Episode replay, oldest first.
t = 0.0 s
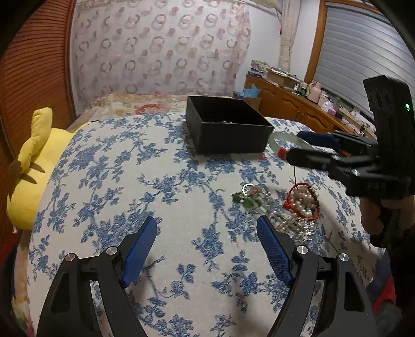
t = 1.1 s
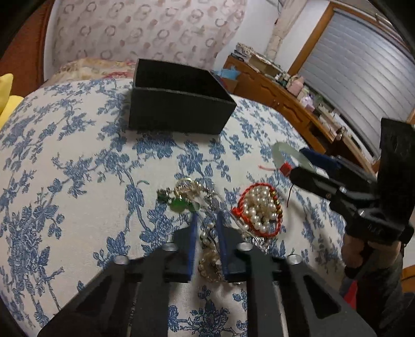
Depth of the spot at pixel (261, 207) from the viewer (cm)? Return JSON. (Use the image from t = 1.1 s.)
{"result_cm": 15.6}

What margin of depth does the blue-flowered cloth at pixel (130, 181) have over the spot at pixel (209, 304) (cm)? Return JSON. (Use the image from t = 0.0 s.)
{"result_cm": 8.5}

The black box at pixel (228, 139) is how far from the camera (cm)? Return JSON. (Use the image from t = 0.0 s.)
{"result_cm": 24.1}

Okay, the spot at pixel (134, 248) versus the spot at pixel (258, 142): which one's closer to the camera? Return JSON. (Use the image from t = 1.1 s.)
{"result": "spot at pixel (134, 248)"}

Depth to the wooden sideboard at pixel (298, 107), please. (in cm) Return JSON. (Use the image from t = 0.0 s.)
{"result_cm": 132.3}

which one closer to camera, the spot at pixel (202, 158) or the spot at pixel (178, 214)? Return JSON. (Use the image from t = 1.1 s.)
{"result": "spot at pixel (178, 214)"}

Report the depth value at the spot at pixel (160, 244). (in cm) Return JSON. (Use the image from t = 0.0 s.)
{"result_cm": 14.2}

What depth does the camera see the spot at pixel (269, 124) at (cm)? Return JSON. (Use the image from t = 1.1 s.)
{"result_cm": 34.1}

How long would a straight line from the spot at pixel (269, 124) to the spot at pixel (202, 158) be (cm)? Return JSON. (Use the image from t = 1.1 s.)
{"result_cm": 23.7}

